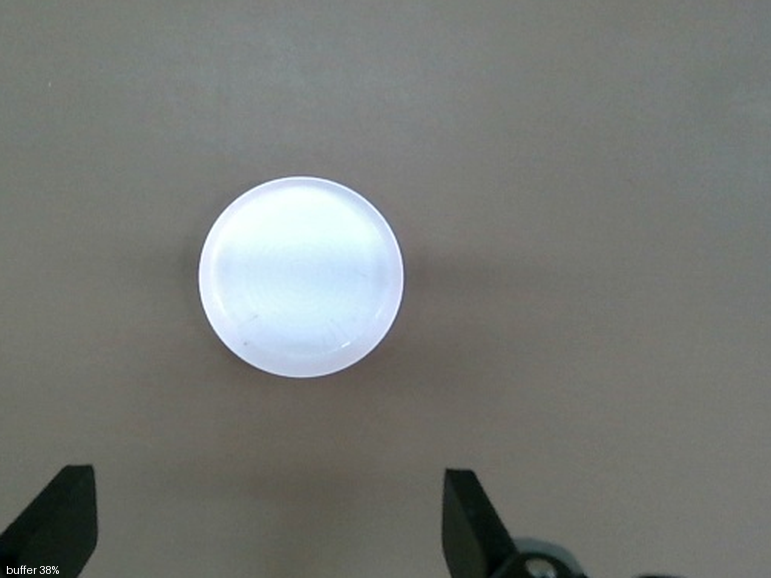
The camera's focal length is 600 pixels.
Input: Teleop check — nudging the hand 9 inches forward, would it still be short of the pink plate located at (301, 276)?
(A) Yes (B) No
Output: (A)
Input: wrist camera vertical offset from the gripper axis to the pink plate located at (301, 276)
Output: 0.3 inches up
